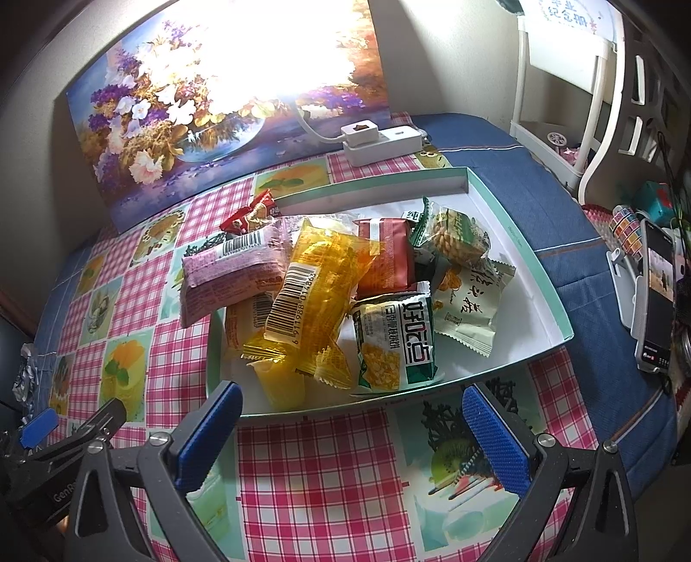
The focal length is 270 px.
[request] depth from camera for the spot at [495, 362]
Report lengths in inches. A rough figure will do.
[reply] 7 in
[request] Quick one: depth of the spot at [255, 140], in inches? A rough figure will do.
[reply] 14 in
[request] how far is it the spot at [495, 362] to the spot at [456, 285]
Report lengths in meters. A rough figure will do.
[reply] 0.07 m
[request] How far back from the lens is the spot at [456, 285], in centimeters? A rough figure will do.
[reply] 20 cm
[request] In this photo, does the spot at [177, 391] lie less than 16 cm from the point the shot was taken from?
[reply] no
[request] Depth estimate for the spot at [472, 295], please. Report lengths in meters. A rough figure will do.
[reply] 0.20 m
